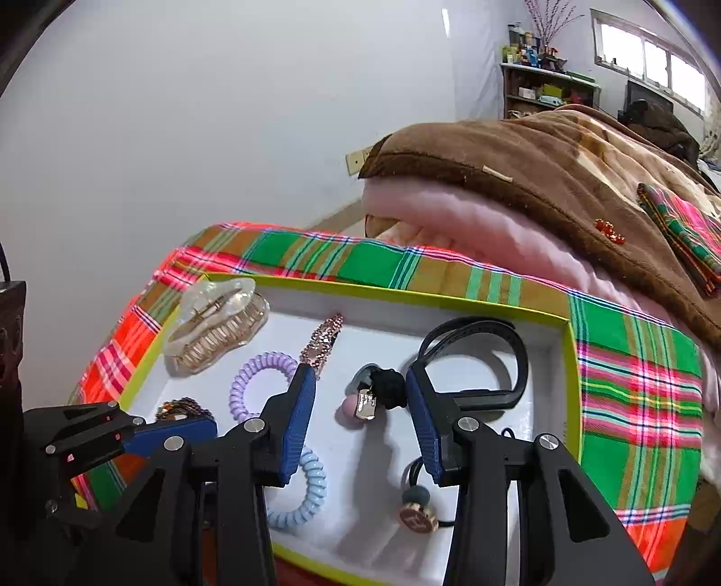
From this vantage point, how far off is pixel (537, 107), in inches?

The depth is 51.9 in.

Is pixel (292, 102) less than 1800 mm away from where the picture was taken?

Yes.

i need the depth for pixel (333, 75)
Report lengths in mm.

768 mm or so.

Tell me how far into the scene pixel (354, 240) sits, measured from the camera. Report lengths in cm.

Maybe 25.1 cm.

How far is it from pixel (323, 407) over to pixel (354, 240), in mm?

About 154 mm, straight-line.

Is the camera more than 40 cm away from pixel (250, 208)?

Yes.

